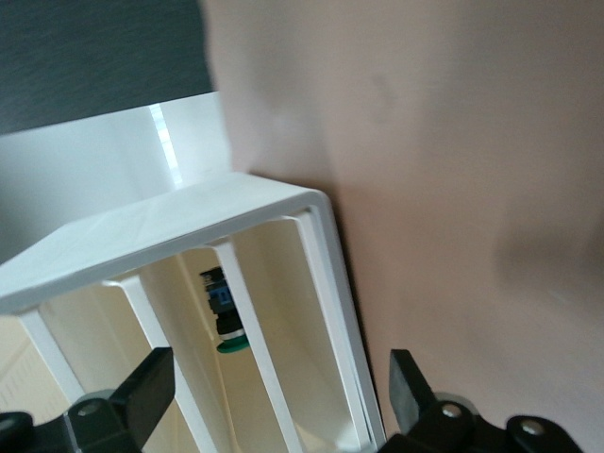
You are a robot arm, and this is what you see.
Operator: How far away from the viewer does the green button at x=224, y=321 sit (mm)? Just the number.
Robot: 332
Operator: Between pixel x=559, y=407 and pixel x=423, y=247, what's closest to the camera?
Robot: pixel x=559, y=407
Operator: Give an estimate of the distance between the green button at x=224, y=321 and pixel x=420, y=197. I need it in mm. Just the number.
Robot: 220
